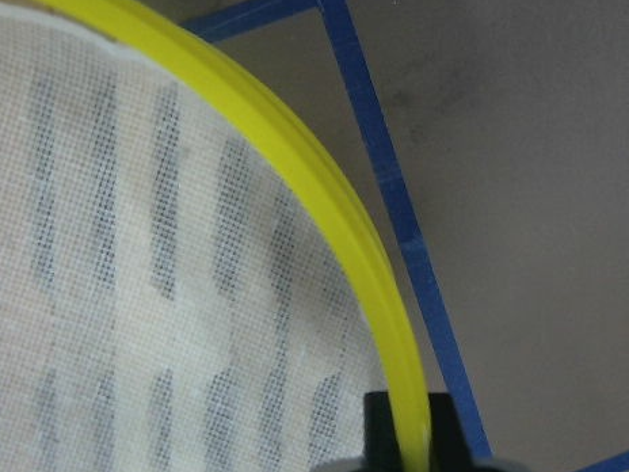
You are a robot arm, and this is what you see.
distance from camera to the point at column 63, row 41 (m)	0.152
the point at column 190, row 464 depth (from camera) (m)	0.182
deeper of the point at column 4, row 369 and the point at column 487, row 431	point at column 487, row 431
